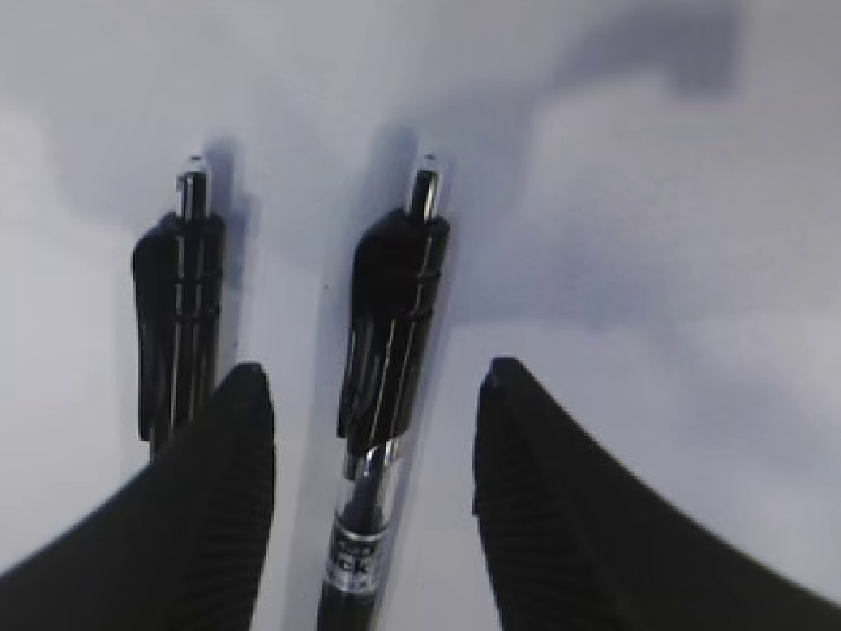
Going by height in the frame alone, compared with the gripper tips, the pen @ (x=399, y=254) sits higher.
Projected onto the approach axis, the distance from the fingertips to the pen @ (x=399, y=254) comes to 2.0 cm.
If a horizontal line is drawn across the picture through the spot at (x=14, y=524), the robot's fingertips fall above it.
